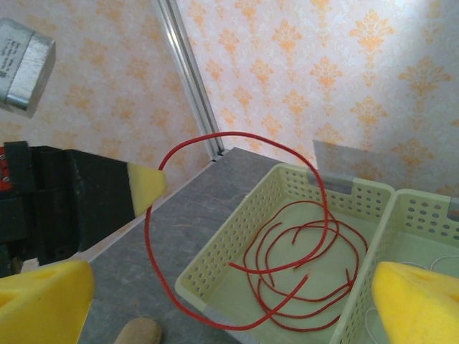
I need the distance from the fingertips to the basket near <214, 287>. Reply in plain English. The distance from the fingertips to the basket near <214, 287> is 15.1 in.
